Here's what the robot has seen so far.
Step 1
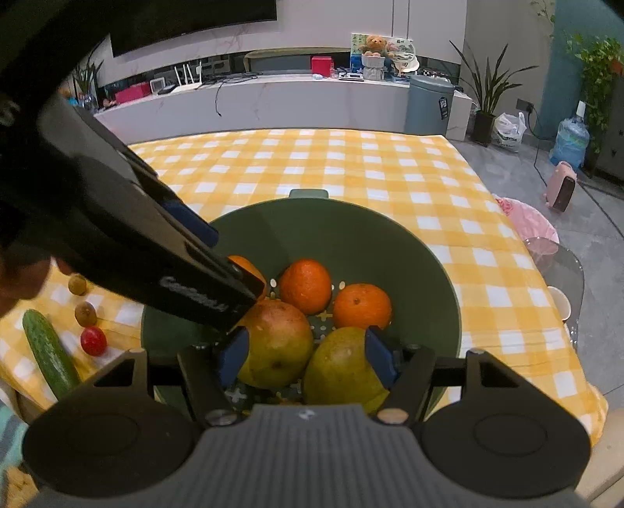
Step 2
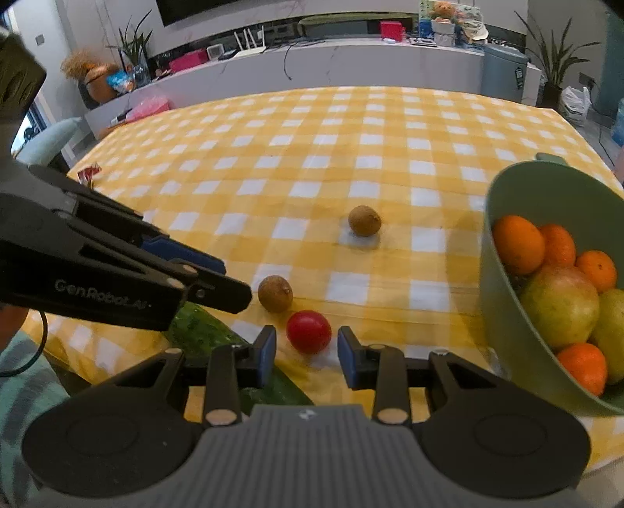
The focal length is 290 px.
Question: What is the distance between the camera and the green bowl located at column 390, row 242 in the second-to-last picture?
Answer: About 21.8 cm

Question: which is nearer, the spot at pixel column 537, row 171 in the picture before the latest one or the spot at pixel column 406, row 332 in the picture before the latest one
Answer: The spot at pixel column 406, row 332 in the picture before the latest one

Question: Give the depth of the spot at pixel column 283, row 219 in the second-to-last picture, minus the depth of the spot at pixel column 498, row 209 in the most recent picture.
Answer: 6.9 cm

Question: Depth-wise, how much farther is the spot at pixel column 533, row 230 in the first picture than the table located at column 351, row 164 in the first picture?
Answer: About 22.9 cm

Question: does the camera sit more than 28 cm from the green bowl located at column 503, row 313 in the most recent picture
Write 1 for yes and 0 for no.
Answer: 0

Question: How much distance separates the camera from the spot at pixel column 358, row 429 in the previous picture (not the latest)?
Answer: About 4.8 cm

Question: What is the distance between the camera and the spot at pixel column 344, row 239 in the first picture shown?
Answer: About 24.2 cm

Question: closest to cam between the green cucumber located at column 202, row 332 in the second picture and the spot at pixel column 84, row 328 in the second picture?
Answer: The green cucumber located at column 202, row 332 in the second picture

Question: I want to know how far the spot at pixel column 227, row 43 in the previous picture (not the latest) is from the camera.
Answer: About 147.2 cm

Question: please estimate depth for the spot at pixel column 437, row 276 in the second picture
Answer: About 21.5 cm

